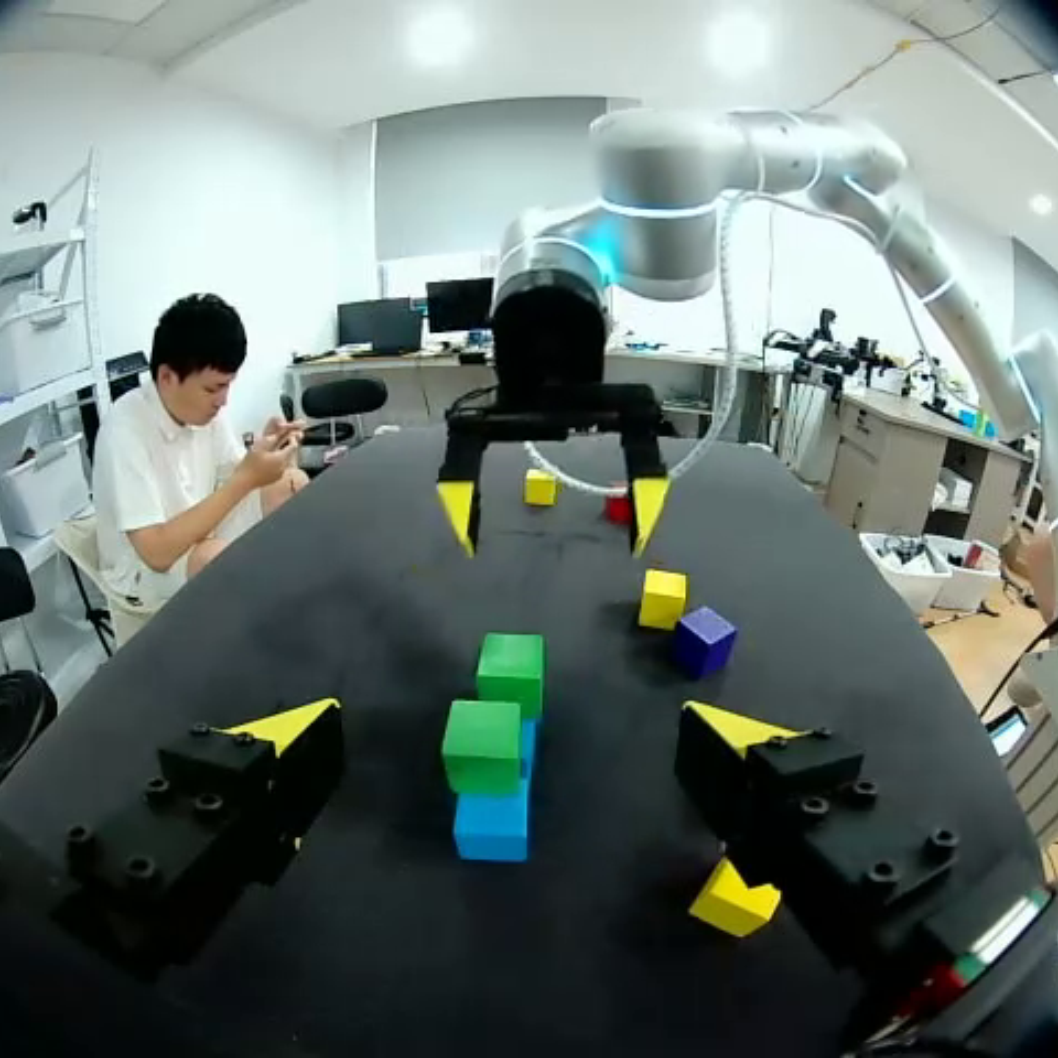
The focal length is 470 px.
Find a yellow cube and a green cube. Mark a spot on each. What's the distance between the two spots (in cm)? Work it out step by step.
Yellow cube: pixel (666, 589), depth ≈ 31.3 cm
Green cube: pixel (483, 728), depth ≈ 18.1 cm
Difference across the image ≈ 12.9 cm
Depth difference = 31.3 - 18.1 = 13.2 cm
Straight-line distance = √(difference across the image² + depth difference²) = √(12.9² + 13.2²) = 18.5 cm
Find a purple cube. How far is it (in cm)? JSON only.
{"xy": [704, 638], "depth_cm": 26.5}
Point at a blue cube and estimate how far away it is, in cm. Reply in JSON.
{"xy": [490, 825], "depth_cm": 16.5}
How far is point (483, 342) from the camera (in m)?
2.671
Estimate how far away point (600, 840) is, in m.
0.183
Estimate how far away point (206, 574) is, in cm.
39.1
